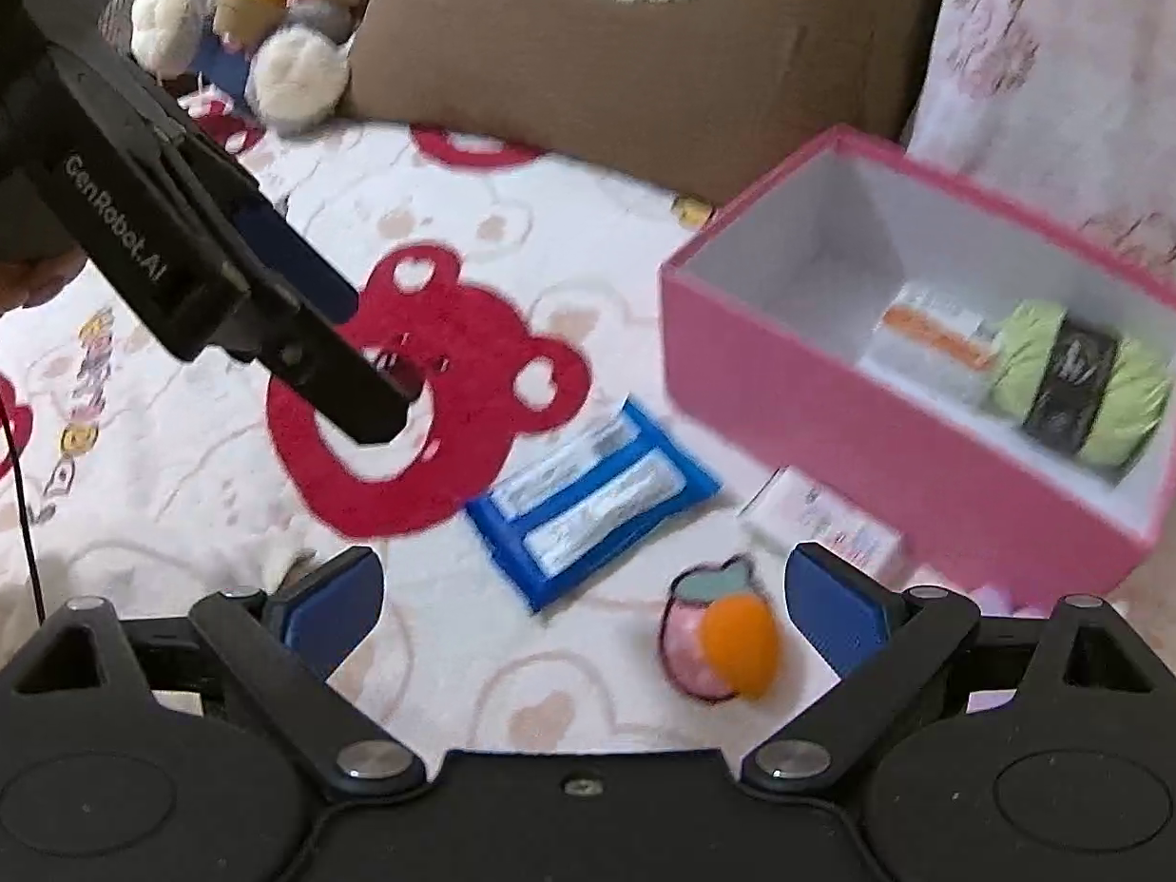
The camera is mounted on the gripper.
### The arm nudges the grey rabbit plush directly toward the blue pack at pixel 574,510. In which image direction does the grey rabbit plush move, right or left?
right

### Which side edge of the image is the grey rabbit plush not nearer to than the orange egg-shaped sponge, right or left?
right

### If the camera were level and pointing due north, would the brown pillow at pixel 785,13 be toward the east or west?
east

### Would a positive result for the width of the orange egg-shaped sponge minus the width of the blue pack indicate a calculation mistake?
yes

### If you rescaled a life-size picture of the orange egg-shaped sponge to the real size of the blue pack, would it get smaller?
no

